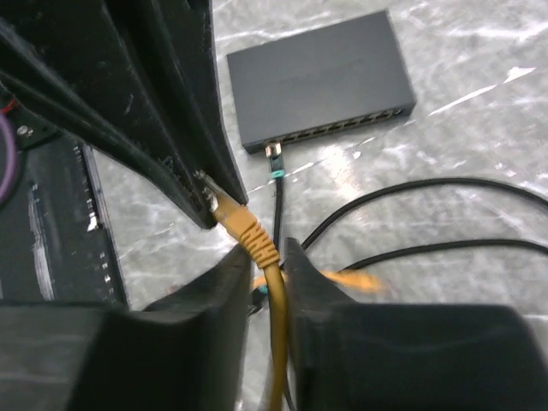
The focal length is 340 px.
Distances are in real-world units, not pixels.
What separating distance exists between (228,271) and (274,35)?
323mm

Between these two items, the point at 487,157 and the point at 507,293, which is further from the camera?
the point at 487,157

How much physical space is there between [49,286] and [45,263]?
24 mm

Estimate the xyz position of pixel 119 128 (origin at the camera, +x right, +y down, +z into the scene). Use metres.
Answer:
(-0.040, -0.019, 0.082)

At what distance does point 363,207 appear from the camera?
0.989 feet

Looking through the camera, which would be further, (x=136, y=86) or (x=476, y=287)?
(x=476, y=287)

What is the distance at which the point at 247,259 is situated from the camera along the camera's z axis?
115mm

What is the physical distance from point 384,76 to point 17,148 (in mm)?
396

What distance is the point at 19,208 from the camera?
362 millimetres

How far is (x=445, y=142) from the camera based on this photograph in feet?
0.986

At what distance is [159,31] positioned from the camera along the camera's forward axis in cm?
7.6

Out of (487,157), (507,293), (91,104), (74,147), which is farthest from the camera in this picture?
(74,147)

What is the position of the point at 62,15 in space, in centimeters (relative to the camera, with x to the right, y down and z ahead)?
(-4.0, -3.5, 6.1)

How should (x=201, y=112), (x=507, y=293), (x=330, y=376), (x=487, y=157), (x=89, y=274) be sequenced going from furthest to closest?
(x=89, y=274) → (x=487, y=157) → (x=507, y=293) → (x=201, y=112) → (x=330, y=376)

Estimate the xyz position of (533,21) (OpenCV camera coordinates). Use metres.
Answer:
(0.235, -0.169, 0.309)

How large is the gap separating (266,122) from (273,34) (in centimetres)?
11.5

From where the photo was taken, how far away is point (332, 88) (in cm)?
30.4

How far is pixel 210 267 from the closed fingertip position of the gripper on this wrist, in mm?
181

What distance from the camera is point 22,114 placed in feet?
1.247

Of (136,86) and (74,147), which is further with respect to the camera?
(74,147)

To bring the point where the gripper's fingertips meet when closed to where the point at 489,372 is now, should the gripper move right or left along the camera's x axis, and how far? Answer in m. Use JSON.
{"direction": "right", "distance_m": 0.024}

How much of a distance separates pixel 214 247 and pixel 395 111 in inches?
8.07

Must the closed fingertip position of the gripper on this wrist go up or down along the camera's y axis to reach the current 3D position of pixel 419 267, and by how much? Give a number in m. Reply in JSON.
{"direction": "down", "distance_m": 0.035}

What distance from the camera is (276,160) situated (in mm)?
310

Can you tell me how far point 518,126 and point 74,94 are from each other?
33.9 cm

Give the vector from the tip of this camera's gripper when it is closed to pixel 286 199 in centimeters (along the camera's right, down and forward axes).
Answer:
(1.1, -2.2, 16.6)

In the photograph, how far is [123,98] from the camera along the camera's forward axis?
7.9 centimetres
